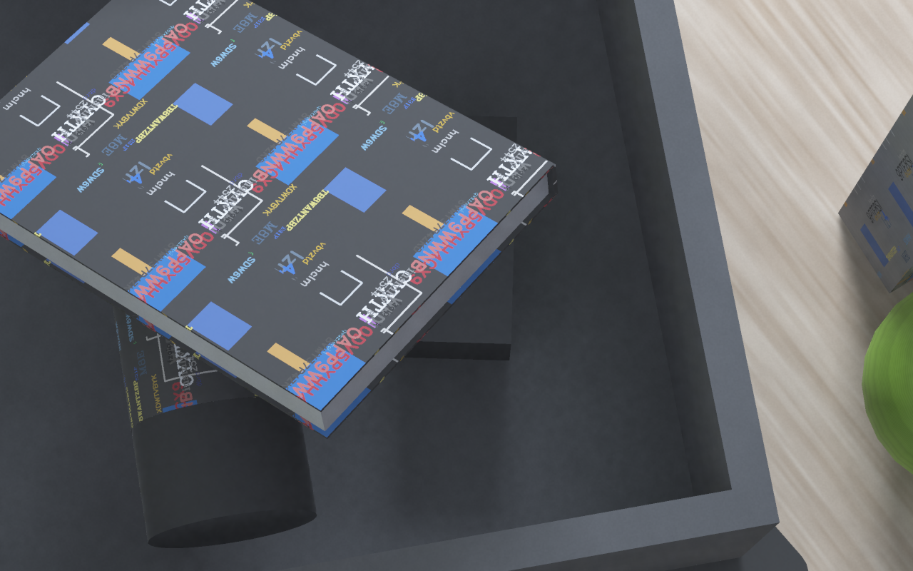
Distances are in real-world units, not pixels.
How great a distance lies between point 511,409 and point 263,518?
0.427 ft

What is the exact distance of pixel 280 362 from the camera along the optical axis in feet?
2.64

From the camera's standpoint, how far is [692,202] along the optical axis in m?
0.88

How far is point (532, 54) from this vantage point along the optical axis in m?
1.01

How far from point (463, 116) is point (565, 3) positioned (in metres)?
0.16

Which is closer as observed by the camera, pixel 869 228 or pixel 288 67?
pixel 288 67

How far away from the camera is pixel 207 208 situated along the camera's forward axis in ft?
2.78

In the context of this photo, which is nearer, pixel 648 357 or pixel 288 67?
pixel 288 67

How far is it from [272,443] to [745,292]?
0.21 metres

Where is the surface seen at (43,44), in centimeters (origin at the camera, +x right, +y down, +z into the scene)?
(-16.3, -9.5, 100.8)

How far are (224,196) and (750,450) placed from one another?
0.20 metres

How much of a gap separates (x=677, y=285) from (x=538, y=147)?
0.12 meters

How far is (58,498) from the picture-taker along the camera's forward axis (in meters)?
0.97

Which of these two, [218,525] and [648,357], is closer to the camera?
[218,525]

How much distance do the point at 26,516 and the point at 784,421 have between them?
29.2 cm

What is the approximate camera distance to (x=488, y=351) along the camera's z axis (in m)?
0.96

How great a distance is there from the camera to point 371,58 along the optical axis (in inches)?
39.64

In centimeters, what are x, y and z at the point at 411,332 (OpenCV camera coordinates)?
(-1.4, 1.5, 82.3)

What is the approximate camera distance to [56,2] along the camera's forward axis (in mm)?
1012

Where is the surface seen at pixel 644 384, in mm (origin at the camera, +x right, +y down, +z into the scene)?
(72, 38, 981)

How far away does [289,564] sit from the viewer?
96.7 cm
